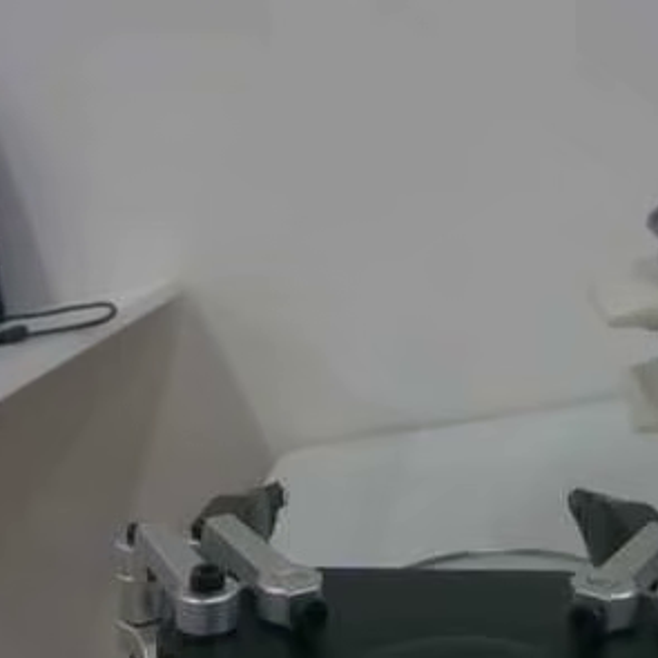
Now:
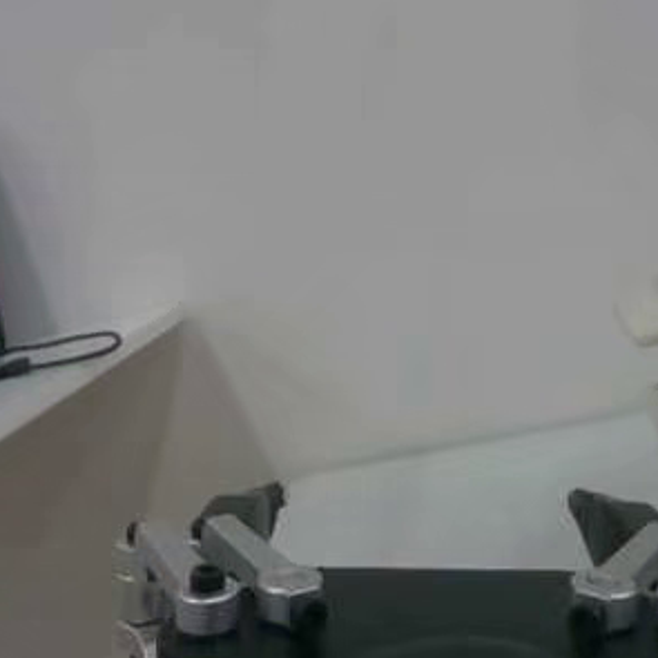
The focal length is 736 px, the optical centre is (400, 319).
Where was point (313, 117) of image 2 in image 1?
[312, 96]
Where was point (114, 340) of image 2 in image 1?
[111, 310]
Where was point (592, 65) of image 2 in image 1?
[589, 53]
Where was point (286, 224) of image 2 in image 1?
[283, 201]
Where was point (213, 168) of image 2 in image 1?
[212, 144]
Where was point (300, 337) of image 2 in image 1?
[294, 314]
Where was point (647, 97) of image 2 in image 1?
[643, 85]
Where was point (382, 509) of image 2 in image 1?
[369, 484]
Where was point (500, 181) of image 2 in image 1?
[495, 165]
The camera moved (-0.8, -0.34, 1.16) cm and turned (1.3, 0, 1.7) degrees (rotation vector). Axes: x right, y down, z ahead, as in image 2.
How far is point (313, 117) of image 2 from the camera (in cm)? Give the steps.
In image 1: (312, 96)
Lens distortion: small
Without the rotation = (312, 96) rotated by (-1.3, 0, -1.7) degrees = (306, 117)
Parallax in x = 306 - 313 = -7 px, too small to triangulate
Depth: about 68.7 cm
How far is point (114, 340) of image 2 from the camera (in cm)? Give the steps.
In image 1: (111, 310)
Lens distortion: small
Without the rotation = (111, 310) rotated by (-1.3, 0, -1.7) degrees = (111, 335)
Parallax in y = 335 - 340 = -5 px, too small to triangulate
Depth: about 60.2 cm
